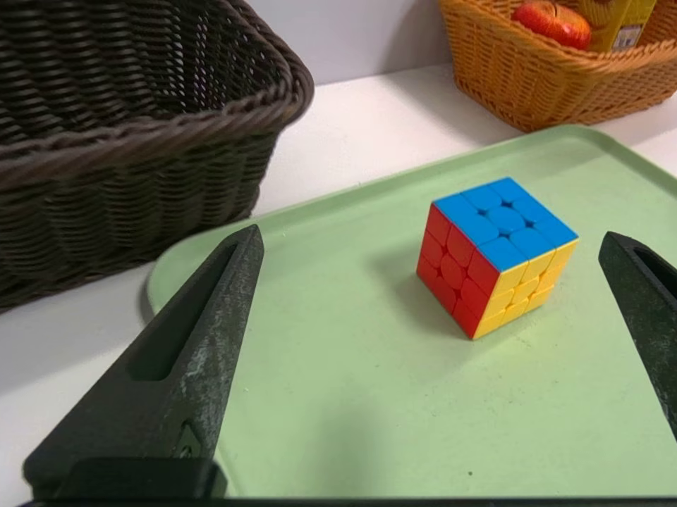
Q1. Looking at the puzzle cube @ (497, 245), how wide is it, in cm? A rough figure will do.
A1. About 8 cm across.

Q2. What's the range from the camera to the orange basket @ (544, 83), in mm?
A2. Estimated at 355 mm.

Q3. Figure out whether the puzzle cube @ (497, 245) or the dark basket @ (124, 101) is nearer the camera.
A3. The puzzle cube is nearer the lens.

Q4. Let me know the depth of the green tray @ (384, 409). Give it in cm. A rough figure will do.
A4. That's 21 cm.

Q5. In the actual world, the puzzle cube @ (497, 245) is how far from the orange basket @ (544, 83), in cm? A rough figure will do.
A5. It comes to 20 cm.

